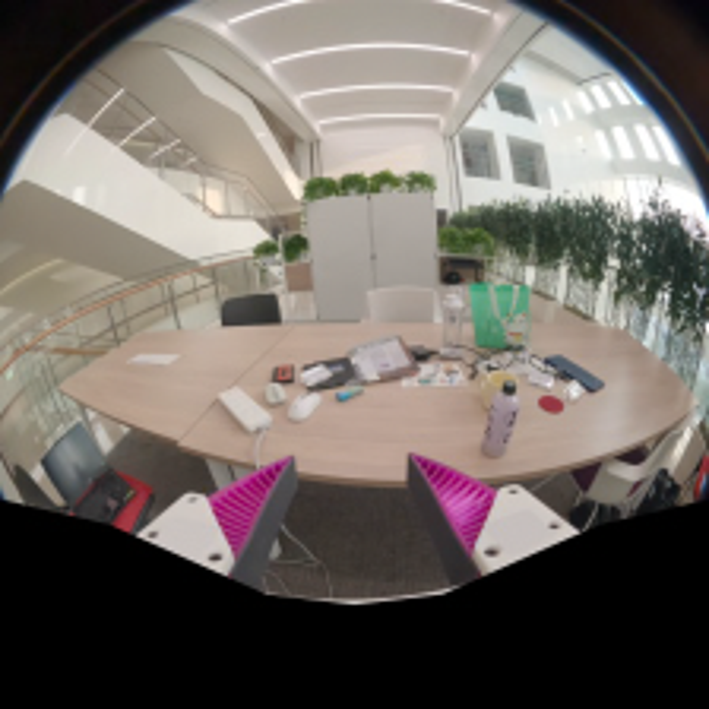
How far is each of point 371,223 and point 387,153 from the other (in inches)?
223.96

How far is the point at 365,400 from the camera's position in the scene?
0.791m

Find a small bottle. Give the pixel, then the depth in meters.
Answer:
(501, 419), 0.486 meters

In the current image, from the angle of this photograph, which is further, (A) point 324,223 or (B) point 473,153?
(B) point 473,153

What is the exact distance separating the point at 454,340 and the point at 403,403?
0.433 metres

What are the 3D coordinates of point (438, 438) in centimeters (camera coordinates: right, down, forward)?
(19.4, 20.2, 61.2)

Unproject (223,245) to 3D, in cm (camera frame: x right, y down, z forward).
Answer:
(-241.6, -195.4, 433.3)

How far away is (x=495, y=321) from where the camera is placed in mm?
1002

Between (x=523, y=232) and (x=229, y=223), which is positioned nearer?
(x=523, y=232)

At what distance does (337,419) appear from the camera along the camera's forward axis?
28.17 inches

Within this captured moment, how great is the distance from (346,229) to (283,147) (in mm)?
6098

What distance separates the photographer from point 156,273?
3.107 m

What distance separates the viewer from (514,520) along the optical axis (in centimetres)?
7.1

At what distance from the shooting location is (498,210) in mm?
3889

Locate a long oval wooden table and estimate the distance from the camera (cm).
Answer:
(159,387), 91.3 cm

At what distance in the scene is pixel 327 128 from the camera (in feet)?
21.565

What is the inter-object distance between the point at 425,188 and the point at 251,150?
4.288 m

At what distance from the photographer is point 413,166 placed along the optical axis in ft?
21.743

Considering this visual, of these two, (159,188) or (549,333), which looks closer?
(549,333)
